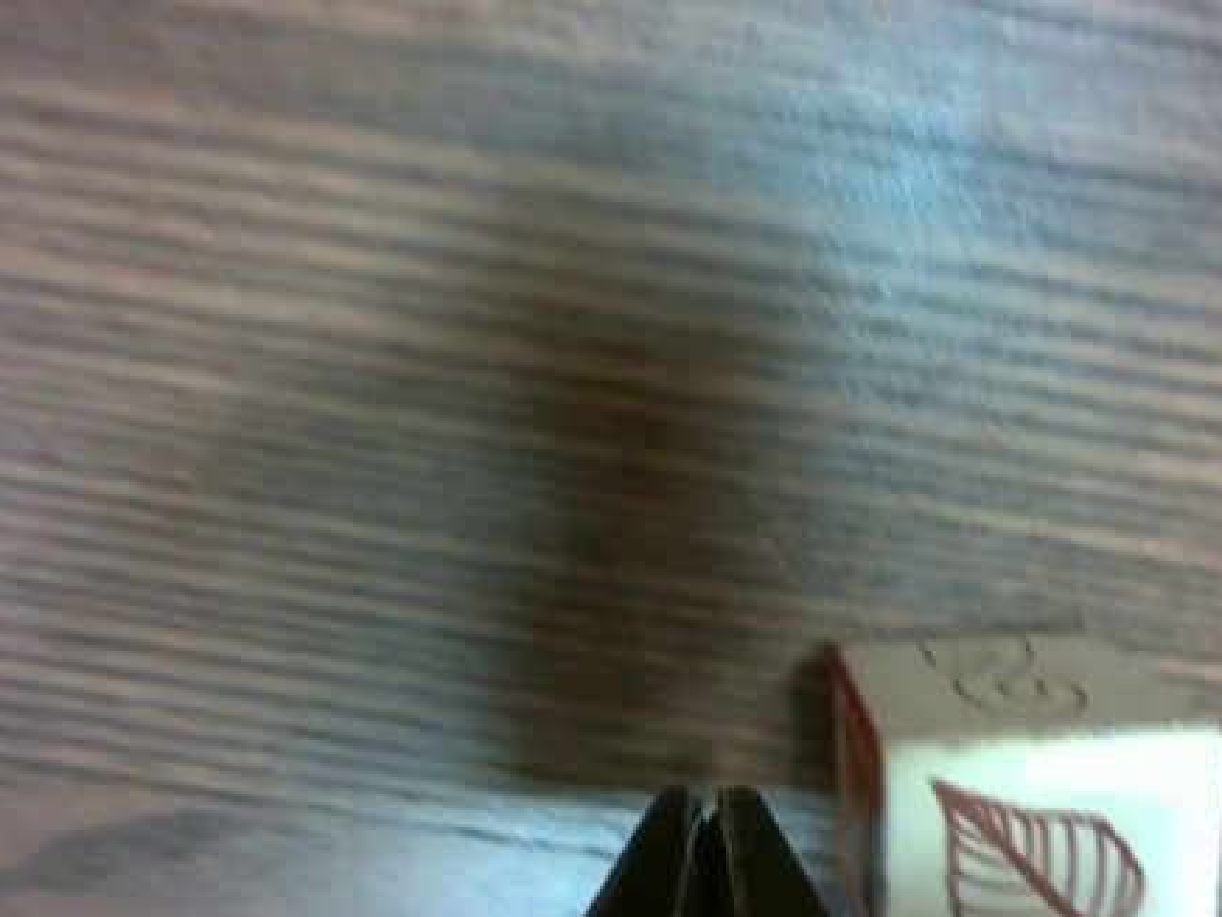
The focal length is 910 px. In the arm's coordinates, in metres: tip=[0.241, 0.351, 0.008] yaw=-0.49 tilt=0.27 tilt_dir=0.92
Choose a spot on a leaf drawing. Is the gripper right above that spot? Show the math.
Leaf drawing: pixel (1044, 867)
Spot straight below the gripper: (697, 770)
Offset right in the picture: about 0.031 m
Offset up in the picture: about 0.004 m
Picture right, in the arm's axes = (cos(yaw), sin(yaw)) = (cos(-0.49), sin(-0.49)) = (0.882, -0.471)
Picture up, in the arm's axes = (-sin(yaw), cos(yaw)) = (0.471, 0.882)
Move = offset right * picture right + offset up * picture up = 0.031 * (0.882, -0.471) + 0.004 * (0.471, 0.882) = (0.029, -0.011) m
Target = tip + move = (0.241, 0.351) + (0.029, -0.011) = (0.270, 0.340) m
Length of the move = sqrt(0.029^2 + (-0.011)^2) = 0.031 m
Lined up (within 0.02 m)? 0.031 >= 0.02, so no
